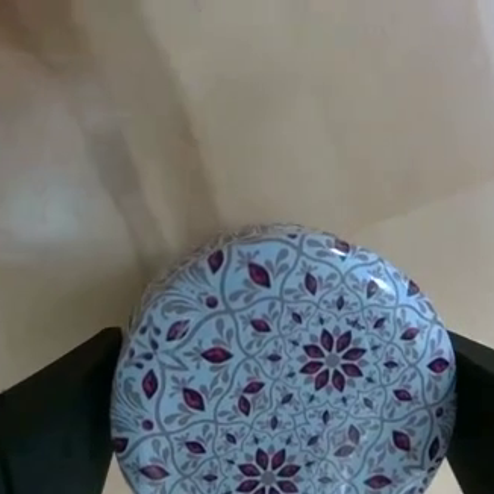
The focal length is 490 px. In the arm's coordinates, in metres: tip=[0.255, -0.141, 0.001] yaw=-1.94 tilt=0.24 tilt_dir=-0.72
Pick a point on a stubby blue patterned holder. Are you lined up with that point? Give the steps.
Stubby blue patterned holder: at (282, 384)
Spot straight below the gripper: (284, 354)
Gap right in the image ≈ -0.004 m
Gap up in the image ≈ 0.003 m
Image right, in the arm's axes = (cos(yaw), sin(yaw)) = (cos(-1.94), sin(-1.94)) = (-0.361, -0.933)
Image up, in the arm's axes = (-sin(yaw), cos(yaw)) = (0.933, -0.361)
Move = gap right × image right + gap up × image up = -0.004 × (-0.361, -0.933) + 0.003 × (0.933, -0.361) = (0.004, 0.003) m
Goal = tip + move = (0.255, -0.141) + (0.004, 0.003) = (0.259, -0.138) m
Length of the move = √(0.004² + 0.003²) = 0.005 m
Lined up (within 0.02 m)? 0.005 < 0.02, so yes
